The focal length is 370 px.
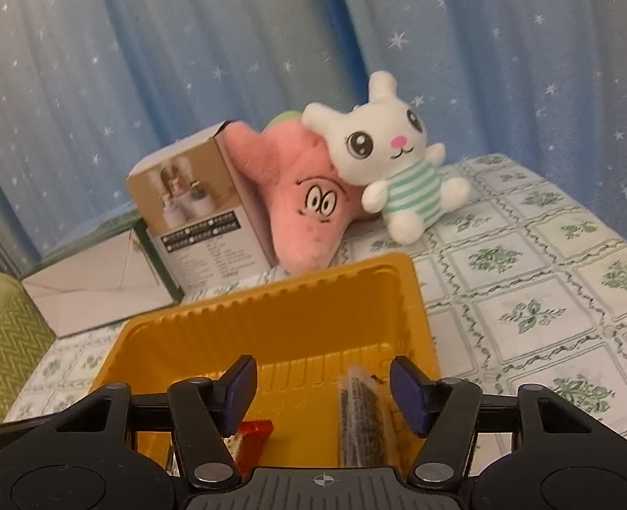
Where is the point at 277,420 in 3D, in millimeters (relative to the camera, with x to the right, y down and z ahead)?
(-28, 125, 265)

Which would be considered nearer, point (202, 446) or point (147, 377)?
point (202, 446)

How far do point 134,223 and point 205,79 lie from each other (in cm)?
37.2

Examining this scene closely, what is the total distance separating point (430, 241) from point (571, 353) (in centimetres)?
21.3

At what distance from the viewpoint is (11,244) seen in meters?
1.083

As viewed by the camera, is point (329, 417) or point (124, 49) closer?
point (329, 417)

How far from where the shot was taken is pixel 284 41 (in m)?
0.523

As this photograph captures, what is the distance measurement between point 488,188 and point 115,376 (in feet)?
1.603

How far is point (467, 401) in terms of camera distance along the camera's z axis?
8.1 centimetres

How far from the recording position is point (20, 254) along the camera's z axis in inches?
43.49

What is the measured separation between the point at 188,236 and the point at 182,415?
410mm

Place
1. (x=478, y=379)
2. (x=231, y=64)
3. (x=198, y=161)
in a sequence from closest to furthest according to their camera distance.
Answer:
(x=478, y=379) < (x=198, y=161) < (x=231, y=64)

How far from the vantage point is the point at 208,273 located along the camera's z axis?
0.488 metres

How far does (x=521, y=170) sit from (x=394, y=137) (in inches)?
9.35

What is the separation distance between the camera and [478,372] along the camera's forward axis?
0.791 ft

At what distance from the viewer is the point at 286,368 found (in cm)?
30.8

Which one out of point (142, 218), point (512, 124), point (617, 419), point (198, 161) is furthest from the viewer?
point (512, 124)

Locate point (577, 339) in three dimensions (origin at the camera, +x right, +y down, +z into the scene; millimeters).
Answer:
(195, 60, 223)

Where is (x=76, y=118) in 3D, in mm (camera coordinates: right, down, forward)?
(-583, -341, 749)

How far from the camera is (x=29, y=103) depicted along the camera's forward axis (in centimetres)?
77.5

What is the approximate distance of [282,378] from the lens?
300mm

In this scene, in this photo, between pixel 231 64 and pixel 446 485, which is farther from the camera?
pixel 231 64

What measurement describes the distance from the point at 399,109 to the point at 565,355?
11.80 inches
